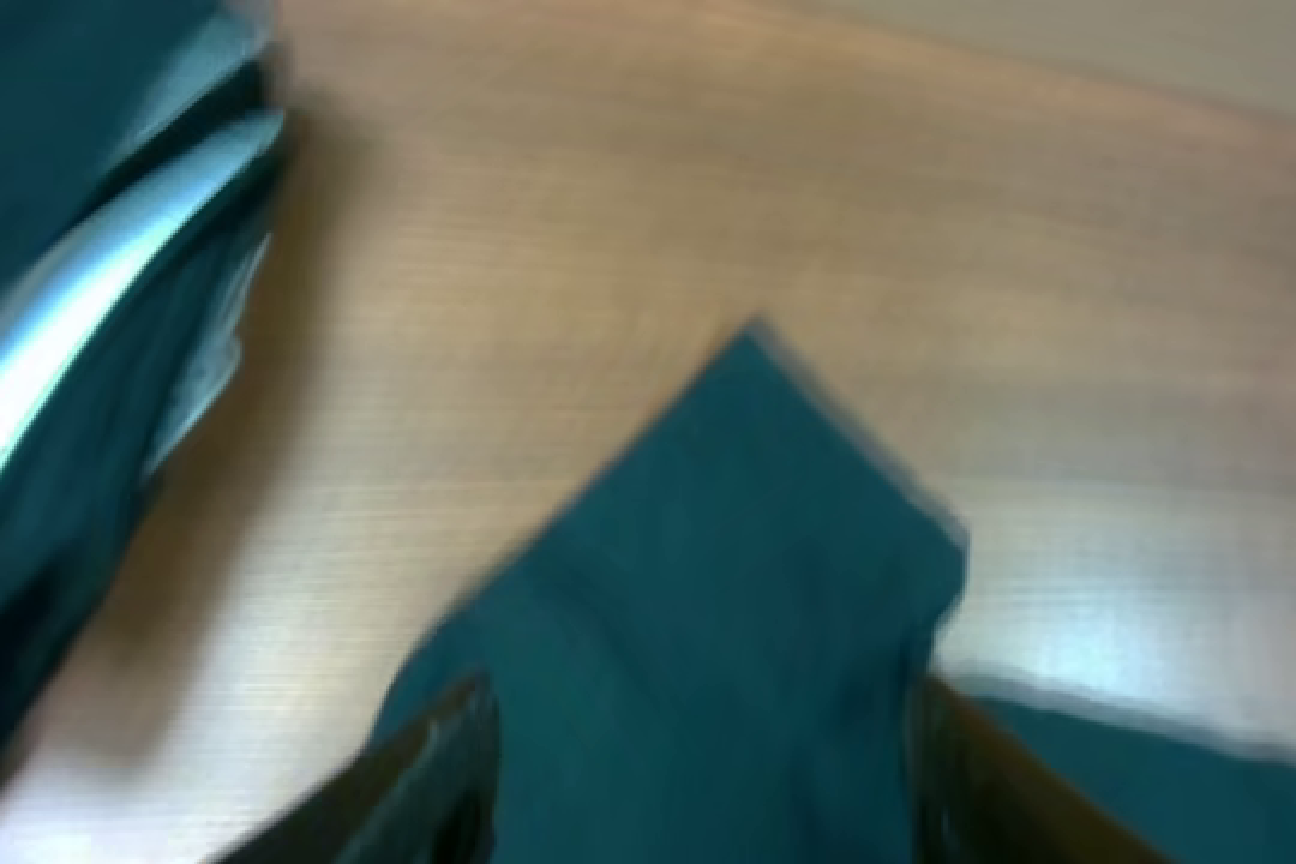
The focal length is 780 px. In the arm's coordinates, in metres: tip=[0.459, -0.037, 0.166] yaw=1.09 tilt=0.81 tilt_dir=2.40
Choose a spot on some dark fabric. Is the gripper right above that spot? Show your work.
Dark fabric: at (697, 632)
Going straight down, the gripper lands at: (562, 695)
Error right in the image ≈ 0.046 m
Error up in the image ≈ 0.022 m
Image right, in the arm's axes = (cos(yaw), sin(yaw)) = (cos(1.09), sin(1.09)) = (0.462, 0.887)
Image up, in the arm's axes = (-sin(yaw), cos(yaw)) = (-0.887, 0.462)
Move = error right × image right + error up × image up = 0.046 × (0.462, 0.887) + 0.022 × (-0.887, 0.462) = (0.002, 0.051) m
Target = tip + move = (0.459, -0.037) + (0.002, 0.051) = (0.461, 0.014) m
Length of the move = √(0.002² + 0.051²) = 0.051 m
Lined up (within 0.02 m)? 0.051 ≥ 0.02, so no
